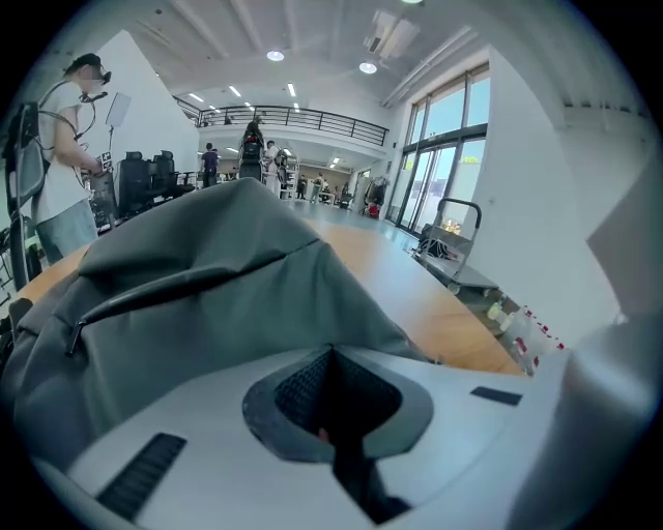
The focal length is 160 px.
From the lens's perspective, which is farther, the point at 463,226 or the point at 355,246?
the point at 463,226

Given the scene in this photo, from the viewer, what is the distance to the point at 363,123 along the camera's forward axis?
14.462ft

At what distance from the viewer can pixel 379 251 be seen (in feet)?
1.653

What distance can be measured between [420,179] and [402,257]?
468.3 centimetres

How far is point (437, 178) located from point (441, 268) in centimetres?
298.1

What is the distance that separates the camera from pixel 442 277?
1517 mm

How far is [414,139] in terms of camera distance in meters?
3.746

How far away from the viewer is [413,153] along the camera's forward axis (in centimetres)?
390.5

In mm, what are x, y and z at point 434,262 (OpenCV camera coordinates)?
(1270, -56, 1681)

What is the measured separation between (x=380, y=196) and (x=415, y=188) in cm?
134.3

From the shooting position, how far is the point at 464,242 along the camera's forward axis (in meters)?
1.186

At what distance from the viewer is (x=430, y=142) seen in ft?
9.998

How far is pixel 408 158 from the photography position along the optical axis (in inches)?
163.36

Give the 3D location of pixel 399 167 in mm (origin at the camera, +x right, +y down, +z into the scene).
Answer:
(2390, -3437, 4553)

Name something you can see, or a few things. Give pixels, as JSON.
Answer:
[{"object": "person", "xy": [62, 135]}]

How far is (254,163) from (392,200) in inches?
184.96

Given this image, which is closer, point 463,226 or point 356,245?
point 356,245
